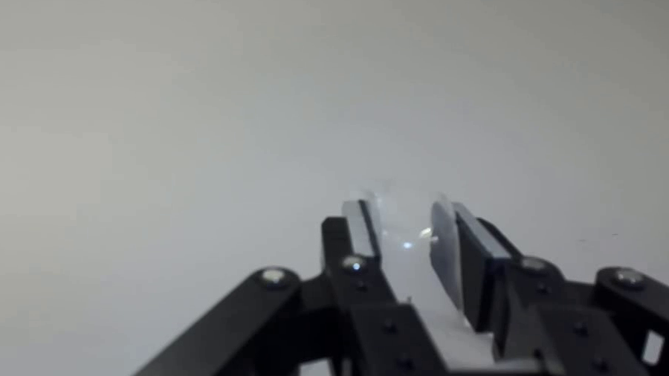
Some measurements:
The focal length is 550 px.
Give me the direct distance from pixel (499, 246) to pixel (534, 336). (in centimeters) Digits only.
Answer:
4.1
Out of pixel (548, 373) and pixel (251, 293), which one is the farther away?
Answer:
pixel (251, 293)
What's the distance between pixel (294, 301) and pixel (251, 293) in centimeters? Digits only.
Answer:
0.9
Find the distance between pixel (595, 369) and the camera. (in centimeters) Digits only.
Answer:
8.9
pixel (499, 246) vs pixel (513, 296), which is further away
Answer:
pixel (499, 246)
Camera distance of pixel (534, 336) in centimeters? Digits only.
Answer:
9.9
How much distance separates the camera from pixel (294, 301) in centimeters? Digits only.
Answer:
11.4
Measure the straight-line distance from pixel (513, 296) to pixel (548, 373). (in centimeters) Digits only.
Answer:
2.3
